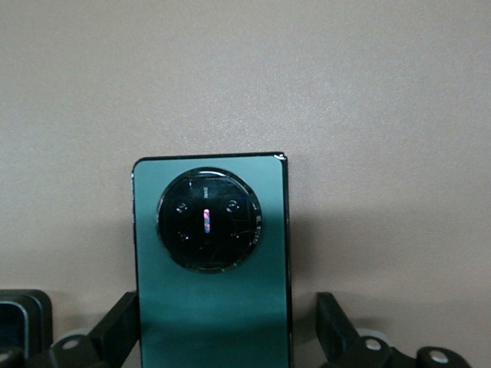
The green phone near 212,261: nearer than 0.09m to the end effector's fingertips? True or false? True.
